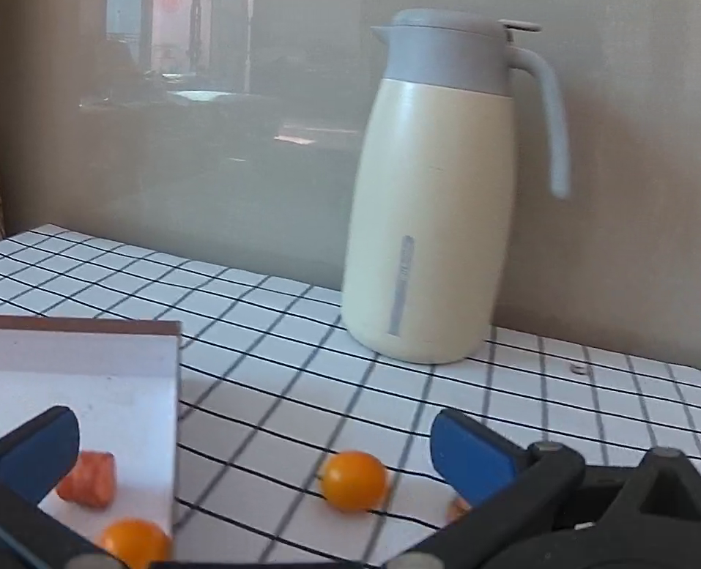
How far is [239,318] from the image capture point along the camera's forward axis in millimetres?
481

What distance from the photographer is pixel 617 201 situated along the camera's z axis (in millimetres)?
479

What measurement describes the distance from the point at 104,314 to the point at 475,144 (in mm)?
341

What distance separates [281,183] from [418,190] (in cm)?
21.6

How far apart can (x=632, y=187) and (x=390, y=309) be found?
0.886 feet

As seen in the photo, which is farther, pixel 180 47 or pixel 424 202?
pixel 180 47

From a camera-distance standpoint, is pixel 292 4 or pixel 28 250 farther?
pixel 28 250

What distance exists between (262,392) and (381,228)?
15.0 centimetres

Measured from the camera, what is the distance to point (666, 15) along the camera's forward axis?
1.334ft

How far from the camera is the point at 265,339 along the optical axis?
453 mm

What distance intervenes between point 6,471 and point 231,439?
25.7cm

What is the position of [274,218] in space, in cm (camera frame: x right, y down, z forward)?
(-8.1, -7.1, 58.2)

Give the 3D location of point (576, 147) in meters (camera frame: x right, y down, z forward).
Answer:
(0.218, -0.126, 0.476)

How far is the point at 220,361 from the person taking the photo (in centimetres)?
41.1

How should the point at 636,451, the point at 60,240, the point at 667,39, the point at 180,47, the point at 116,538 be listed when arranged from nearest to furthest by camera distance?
the point at 116,538
the point at 636,451
the point at 667,39
the point at 180,47
the point at 60,240

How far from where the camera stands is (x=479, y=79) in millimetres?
372

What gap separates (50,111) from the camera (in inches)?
24.37

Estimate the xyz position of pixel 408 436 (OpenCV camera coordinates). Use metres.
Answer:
(0.041, 0.101, 0.357)

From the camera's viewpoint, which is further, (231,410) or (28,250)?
(28,250)

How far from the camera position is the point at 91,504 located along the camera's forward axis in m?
0.249

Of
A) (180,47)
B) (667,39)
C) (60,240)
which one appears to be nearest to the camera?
(667,39)

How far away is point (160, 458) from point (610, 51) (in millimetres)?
499

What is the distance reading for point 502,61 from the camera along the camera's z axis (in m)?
0.375
